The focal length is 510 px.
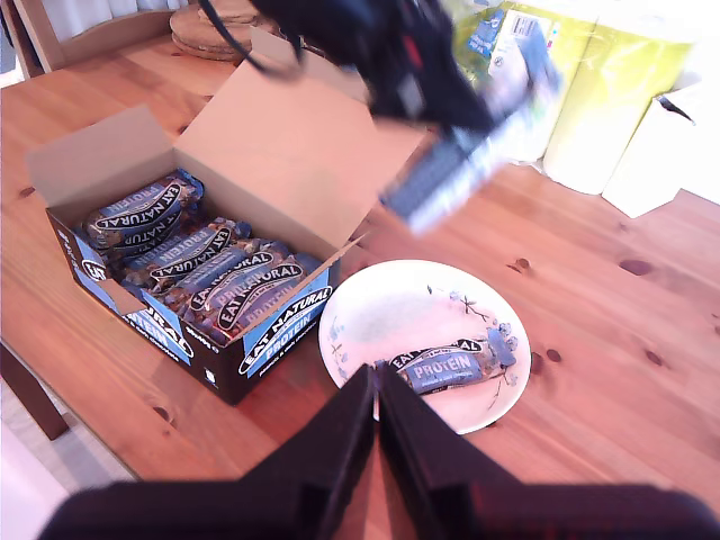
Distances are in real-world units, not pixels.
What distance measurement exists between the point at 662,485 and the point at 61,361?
0.528m

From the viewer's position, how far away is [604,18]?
597mm

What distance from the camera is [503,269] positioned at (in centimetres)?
59.1

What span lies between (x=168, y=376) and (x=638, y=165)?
602 millimetres

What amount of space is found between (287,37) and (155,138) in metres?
0.335

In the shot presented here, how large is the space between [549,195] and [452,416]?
1.280 feet

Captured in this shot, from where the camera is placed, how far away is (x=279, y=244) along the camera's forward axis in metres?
0.502

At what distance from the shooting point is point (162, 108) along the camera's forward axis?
756mm

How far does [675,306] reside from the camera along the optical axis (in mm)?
578

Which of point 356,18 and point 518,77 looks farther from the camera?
point 518,77

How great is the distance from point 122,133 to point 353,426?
1.662 feet

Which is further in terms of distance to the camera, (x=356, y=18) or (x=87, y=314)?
(x=87, y=314)

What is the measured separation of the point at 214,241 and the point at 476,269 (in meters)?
0.291

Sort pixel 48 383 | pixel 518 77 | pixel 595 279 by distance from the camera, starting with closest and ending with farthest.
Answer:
pixel 518 77
pixel 48 383
pixel 595 279

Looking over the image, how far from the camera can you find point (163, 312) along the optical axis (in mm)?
406

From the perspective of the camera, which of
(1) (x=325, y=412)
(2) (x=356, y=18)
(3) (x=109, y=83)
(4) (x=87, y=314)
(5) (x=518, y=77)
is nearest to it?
(1) (x=325, y=412)

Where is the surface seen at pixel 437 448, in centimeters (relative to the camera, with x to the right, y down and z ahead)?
(1.2, 3.0, 8.8)

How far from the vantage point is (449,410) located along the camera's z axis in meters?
0.450

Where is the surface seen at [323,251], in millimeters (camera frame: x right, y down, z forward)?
(-42, -20, 481)

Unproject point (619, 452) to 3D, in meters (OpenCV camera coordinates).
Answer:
(0.219, 0.157, 0.446)

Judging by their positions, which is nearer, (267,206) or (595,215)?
(267,206)

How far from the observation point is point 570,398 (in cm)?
47.9

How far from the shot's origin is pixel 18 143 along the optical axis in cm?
66.2
